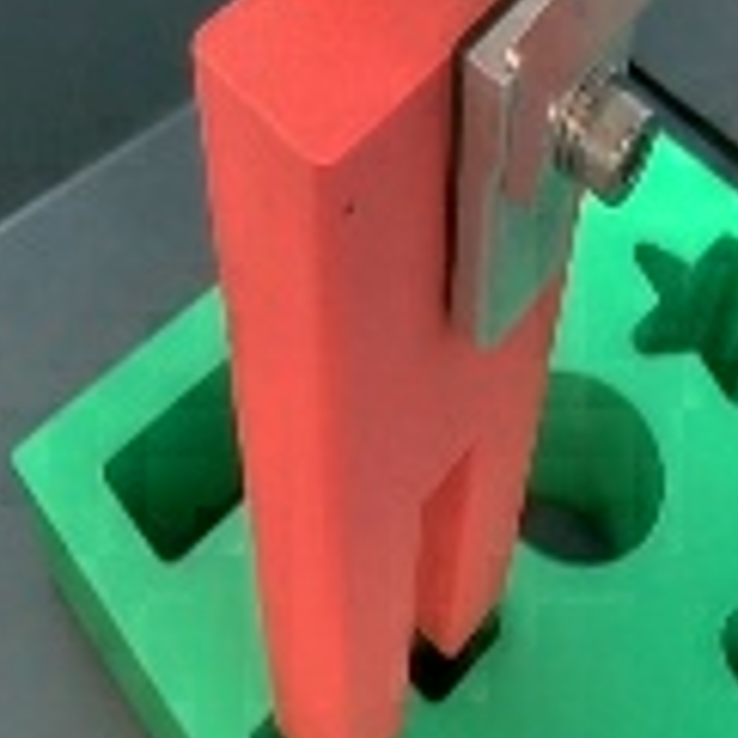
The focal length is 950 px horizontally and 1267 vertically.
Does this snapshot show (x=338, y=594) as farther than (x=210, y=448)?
No

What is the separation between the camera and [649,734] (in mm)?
233

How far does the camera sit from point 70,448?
0.272 meters

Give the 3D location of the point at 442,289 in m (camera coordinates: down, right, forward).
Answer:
(-0.008, 0.011, 0.138)

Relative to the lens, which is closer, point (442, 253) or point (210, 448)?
point (442, 253)

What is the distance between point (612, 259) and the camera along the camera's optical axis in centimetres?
31.4

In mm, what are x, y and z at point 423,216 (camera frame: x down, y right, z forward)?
(-15, 7, 124)

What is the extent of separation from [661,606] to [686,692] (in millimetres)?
19

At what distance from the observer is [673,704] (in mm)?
237

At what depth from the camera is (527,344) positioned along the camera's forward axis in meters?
0.168

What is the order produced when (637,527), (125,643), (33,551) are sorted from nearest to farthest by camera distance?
(125,643) < (637,527) < (33,551)

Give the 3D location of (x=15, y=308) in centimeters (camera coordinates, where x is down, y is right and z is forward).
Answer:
(-1.7, -13.6, 36.7)

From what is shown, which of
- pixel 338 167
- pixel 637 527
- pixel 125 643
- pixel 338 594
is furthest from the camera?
pixel 637 527

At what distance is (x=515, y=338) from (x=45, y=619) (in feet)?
0.651

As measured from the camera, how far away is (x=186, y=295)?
372 millimetres

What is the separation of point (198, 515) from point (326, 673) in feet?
0.474

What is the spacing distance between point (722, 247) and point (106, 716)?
0.230m

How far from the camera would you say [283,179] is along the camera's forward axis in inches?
4.38

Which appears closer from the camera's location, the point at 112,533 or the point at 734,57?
the point at 112,533

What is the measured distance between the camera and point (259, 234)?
120 millimetres

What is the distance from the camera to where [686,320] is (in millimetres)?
328

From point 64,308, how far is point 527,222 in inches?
10.83

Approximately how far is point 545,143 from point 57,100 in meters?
0.318
